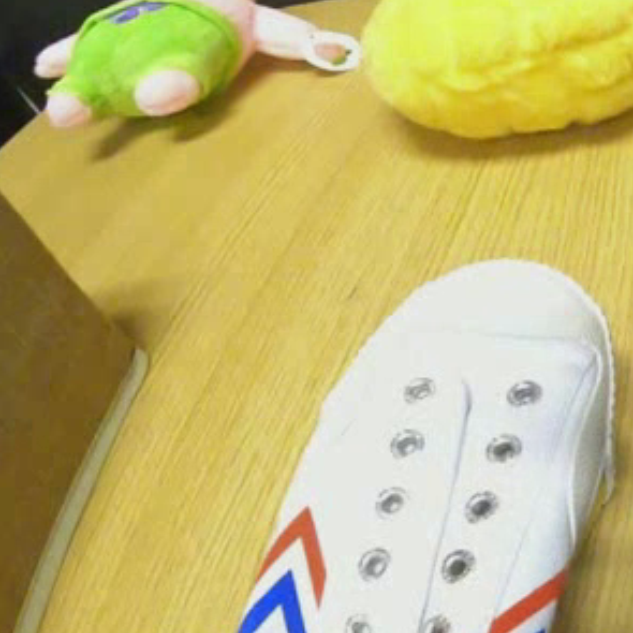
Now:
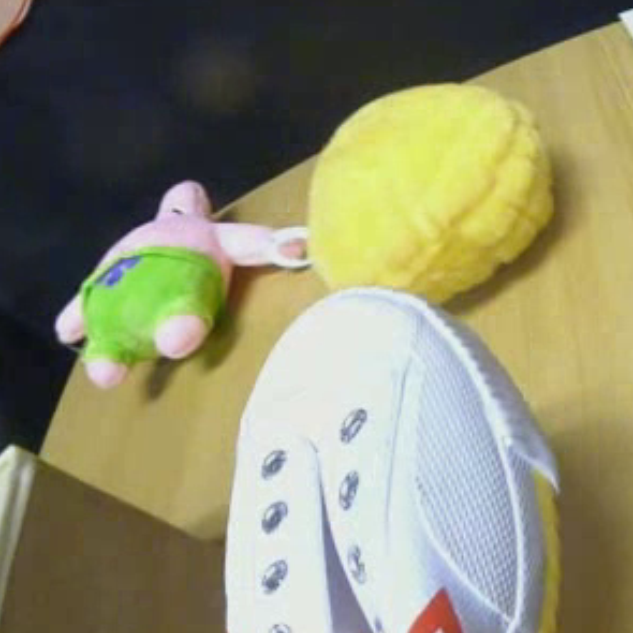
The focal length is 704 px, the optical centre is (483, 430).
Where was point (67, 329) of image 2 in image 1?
[48, 63]
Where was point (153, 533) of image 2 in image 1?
[36, 267]
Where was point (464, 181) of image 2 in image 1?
[593, 10]
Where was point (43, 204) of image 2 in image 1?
out of view
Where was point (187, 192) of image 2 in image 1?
out of view
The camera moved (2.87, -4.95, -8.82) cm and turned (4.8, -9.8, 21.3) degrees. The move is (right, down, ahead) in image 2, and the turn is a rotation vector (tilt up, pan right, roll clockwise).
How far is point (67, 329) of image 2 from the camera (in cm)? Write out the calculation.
Match in image 1: (48, 63)
Lens distortion: too large to triangulate
Depth ≈ 59.3 cm
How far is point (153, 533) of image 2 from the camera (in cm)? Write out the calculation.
Match in image 1: (36, 267)
Lens distortion: too large to triangulate
Depth ≈ 33.0 cm
